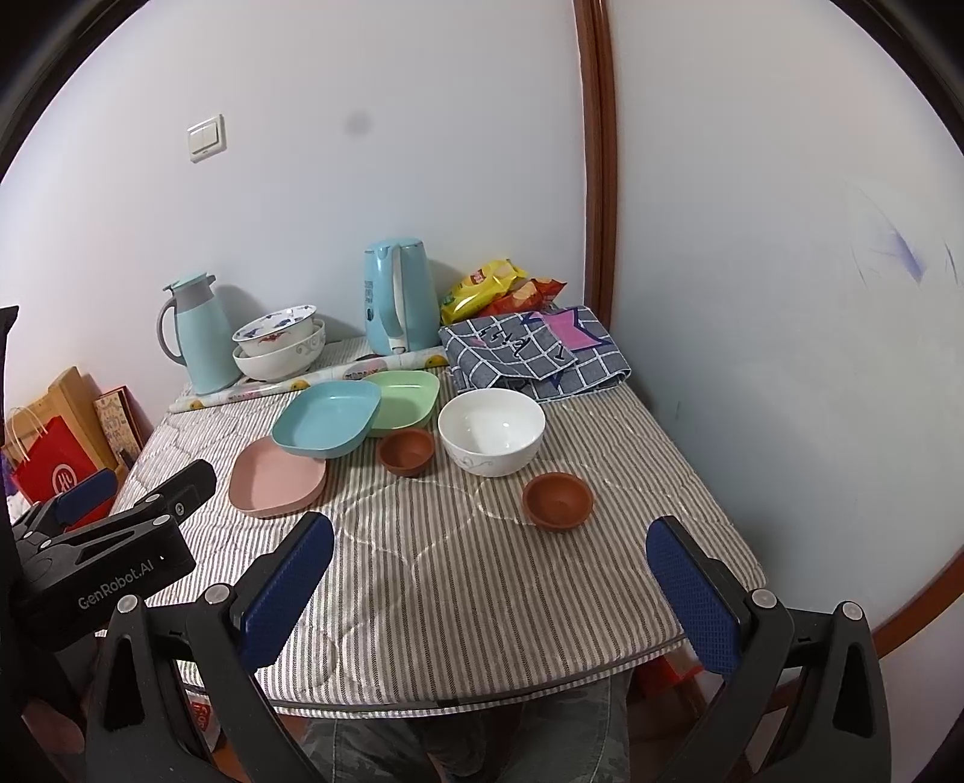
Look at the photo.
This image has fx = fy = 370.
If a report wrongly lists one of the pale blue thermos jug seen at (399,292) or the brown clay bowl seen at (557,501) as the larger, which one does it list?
the brown clay bowl

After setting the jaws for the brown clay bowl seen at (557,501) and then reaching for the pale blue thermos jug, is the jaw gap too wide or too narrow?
too narrow

